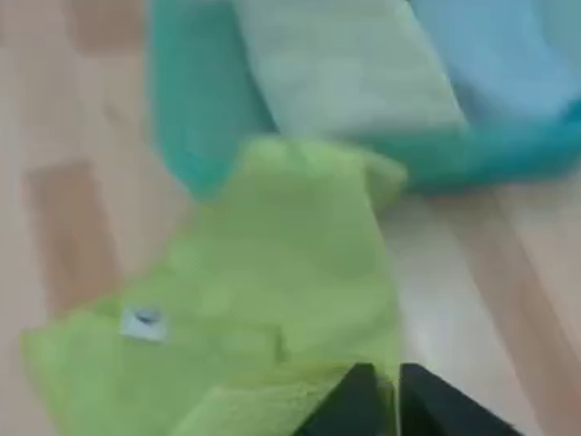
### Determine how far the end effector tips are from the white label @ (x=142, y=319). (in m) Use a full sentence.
From the end effector fingertips to the white label @ (x=142, y=319) it is 0.193m.

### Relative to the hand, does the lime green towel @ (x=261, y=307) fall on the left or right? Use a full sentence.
The lime green towel @ (x=261, y=307) is positioned to the gripper's left.

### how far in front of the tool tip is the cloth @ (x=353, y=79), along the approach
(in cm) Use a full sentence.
The approach depth from the fingertips to the cloth @ (x=353, y=79) is about 20.0cm.

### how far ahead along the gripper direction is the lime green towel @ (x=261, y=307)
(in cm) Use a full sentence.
Measured along the approach axis, the fingertips are short of the lime green towel @ (x=261, y=307) by 15.2cm.

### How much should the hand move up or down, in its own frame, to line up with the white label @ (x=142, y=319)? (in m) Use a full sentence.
The TCP, moving up or down in gripper coordinates to center on the white label @ (x=142, y=319), needs to go 0.052m down.

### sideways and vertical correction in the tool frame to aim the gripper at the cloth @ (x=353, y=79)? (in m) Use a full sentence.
Aligning the claw with the cloth @ (x=353, y=79) in the gripper's own frame takes 0.002m left and 0.062m up.

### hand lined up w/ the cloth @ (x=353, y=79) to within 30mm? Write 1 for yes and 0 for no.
0

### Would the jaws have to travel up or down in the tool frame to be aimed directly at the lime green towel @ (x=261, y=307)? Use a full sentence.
For pointing at the lime green towel @ (x=261, y=307), the required vertical shift in the gripper frame is down.

